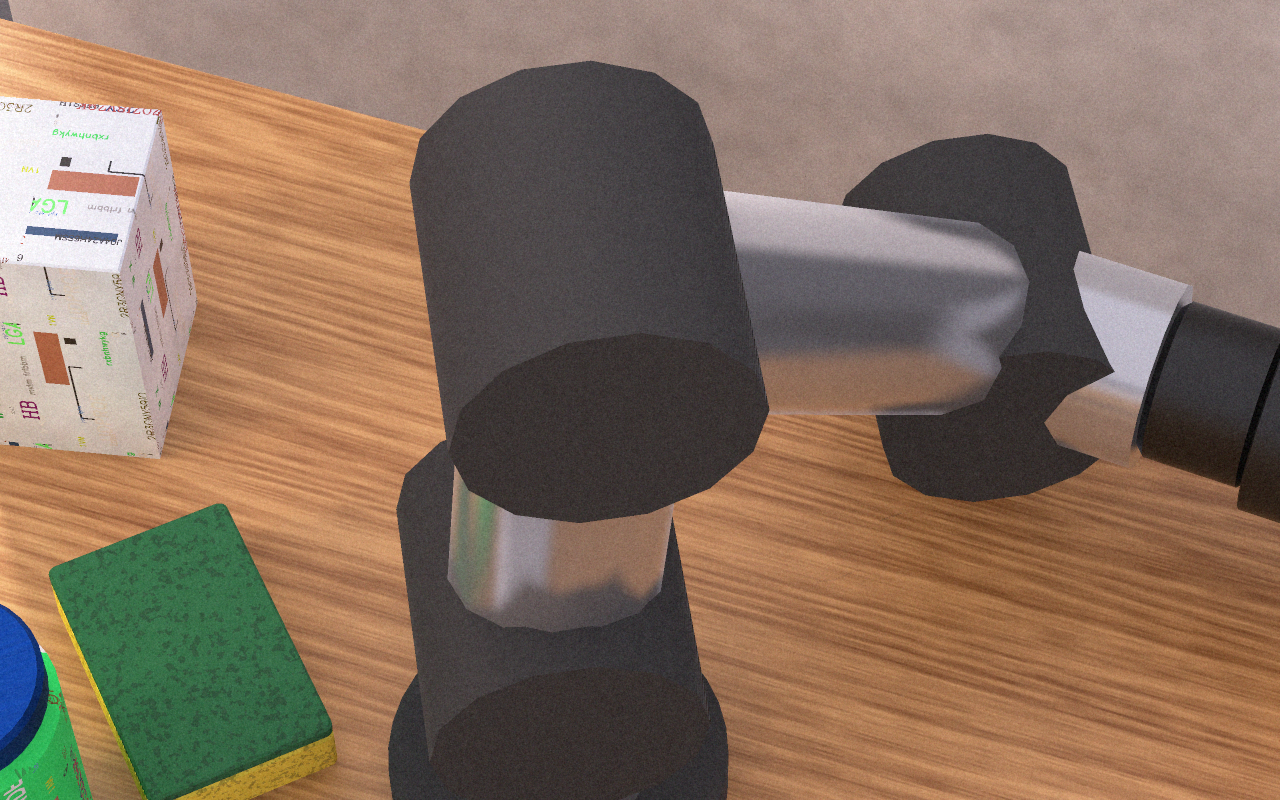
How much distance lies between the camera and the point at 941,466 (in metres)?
1.270

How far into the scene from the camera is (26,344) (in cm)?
130.0

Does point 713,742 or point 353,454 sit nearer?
point 713,742

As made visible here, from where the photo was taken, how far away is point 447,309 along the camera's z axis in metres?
0.996

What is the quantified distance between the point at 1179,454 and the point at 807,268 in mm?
230

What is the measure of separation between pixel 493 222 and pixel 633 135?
1.95 inches

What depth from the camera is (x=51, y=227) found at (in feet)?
4.157

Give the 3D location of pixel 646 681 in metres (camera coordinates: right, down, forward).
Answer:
(0.002, 0.090, 1.113)

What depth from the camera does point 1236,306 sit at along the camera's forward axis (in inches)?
68.25

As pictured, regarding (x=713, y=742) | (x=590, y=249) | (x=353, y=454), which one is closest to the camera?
(x=590, y=249)

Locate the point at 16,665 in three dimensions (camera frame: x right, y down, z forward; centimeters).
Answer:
(-20.5, 8.7, 114.3)

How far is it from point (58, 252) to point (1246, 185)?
64.3cm

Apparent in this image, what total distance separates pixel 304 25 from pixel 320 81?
4.3 cm

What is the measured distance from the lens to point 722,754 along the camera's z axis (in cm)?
123.8

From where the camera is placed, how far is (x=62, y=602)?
50.54 inches

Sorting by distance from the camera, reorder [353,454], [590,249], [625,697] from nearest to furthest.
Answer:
[590,249] → [625,697] → [353,454]

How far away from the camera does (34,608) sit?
1.315 metres

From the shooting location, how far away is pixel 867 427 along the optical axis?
53.52 inches

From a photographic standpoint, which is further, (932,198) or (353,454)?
(353,454)

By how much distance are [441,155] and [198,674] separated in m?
0.316

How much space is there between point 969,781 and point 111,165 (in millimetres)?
389

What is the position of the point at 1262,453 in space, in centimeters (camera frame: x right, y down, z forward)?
(22.0, 1.9, 122.4)
